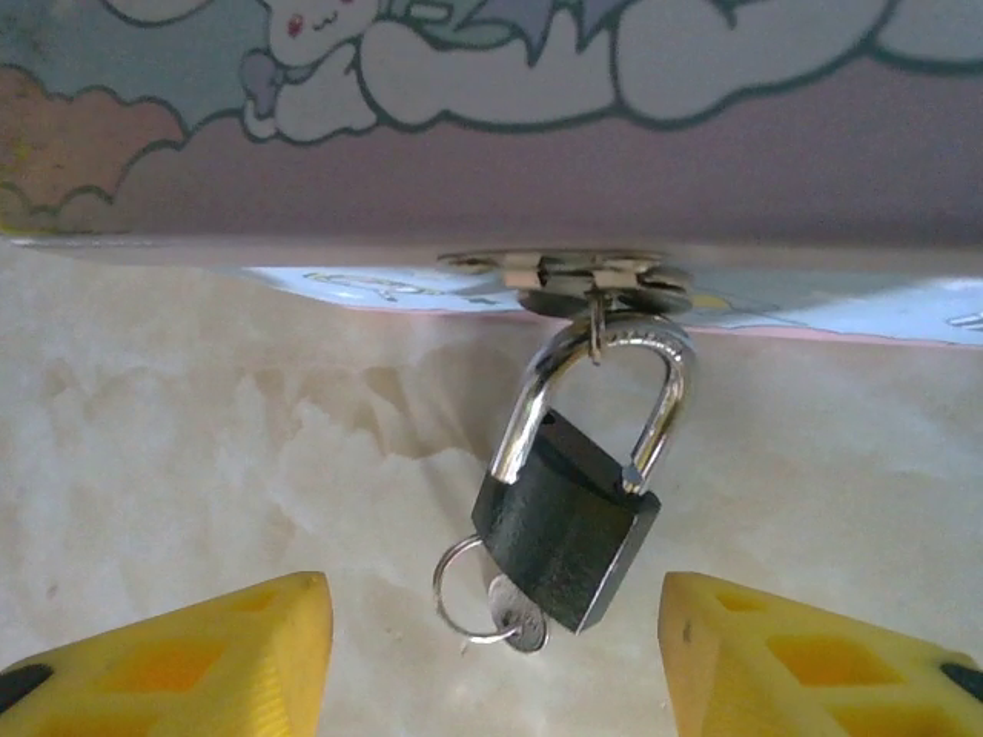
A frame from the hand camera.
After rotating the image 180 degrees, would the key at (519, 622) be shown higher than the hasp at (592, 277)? yes
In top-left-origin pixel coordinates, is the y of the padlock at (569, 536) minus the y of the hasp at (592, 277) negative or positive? positive
